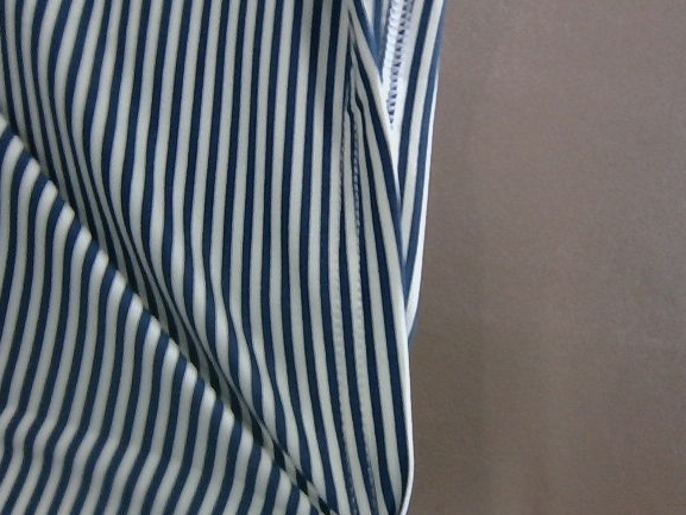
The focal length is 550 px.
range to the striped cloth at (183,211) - 17 centimeters
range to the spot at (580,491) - 18 centimeters
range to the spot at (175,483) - 17 centimeters
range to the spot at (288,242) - 17 centimeters
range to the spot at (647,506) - 18 centimeters
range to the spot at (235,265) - 17 centimeters
